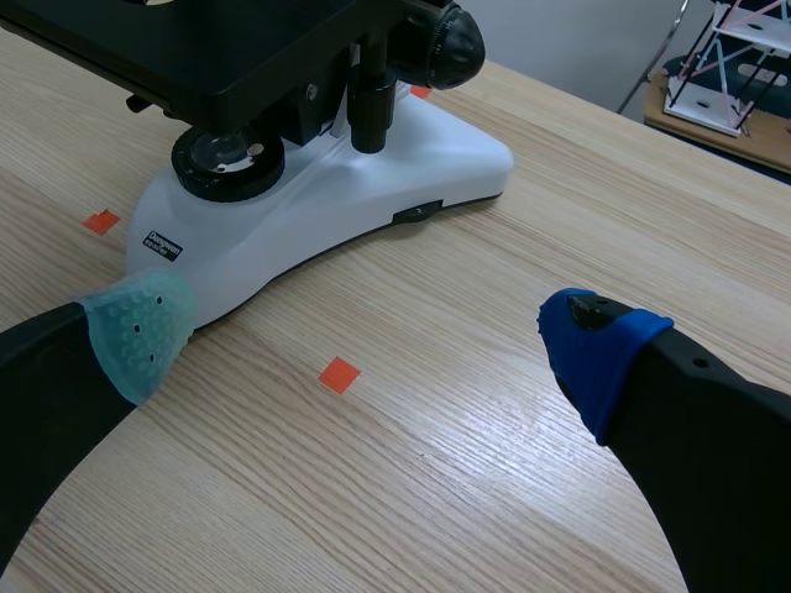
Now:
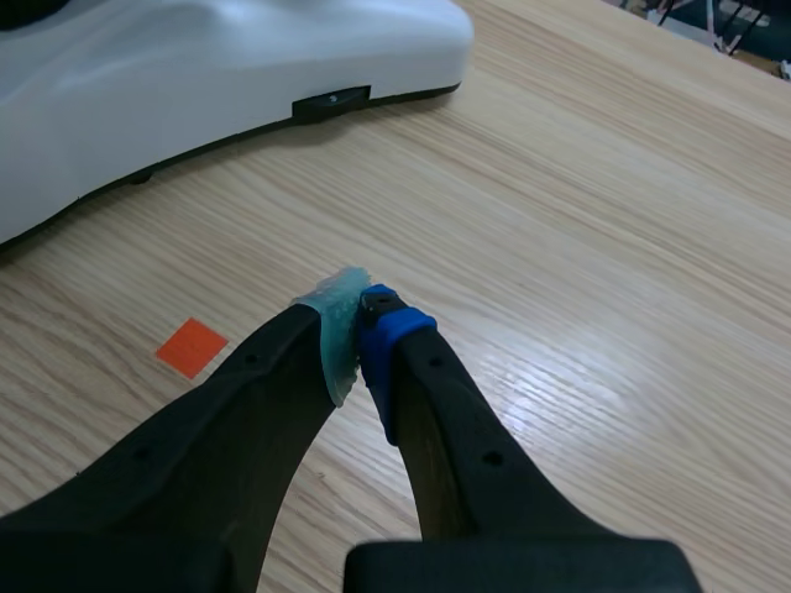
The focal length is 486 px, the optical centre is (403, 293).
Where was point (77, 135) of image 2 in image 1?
[277, 247]
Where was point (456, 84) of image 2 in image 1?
[500, 193]
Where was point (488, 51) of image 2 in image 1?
[524, 160]
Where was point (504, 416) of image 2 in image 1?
[535, 422]
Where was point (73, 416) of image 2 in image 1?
[276, 415]
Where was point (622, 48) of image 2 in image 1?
[626, 152]
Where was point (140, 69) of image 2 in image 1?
[313, 208]
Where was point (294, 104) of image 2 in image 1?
[394, 215]
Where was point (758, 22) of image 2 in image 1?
[775, 82]
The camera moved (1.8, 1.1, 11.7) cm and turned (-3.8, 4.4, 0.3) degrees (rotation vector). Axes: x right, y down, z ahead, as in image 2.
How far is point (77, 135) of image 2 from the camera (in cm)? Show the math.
Match in image 1: (277, 247)
Lens distortion: small
Corrected for the turn = (277, 247) rotated by (3.8, -4.4, -0.3) degrees = (235, 214)
Parallax in x = 235 - 77 = 158 px
Pixels from centre = 235 - 403 = -168 px
Depth = (focal length · move right - pixels from centre · move ahead) / parallax = (486 · 1.8 - (-168) · 11.7) / 158 = (874.8 - (-1965.6)) / 158 = 2840.4 / 158 = 18.0 cm
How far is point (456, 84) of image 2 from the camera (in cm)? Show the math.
Match in image 1: (500, 193)
Lens distortion: small
Corrected for the turn = (500, 193) rotated by (3.8, -4.4, -0.3) degrees = (462, 160)
Parallax in y = 160 - 84 = 76 px
Pixels from centre = 160 - 293 = -133 px
Depth = (focal length · move down - pixels from centre · move ahead) / parallax = (486 · 1.1 - (-133) · 11.7) / 76 = (534.6 - (-1556.1)) / 76 = 2090.7 / 76 = 27.5 cm
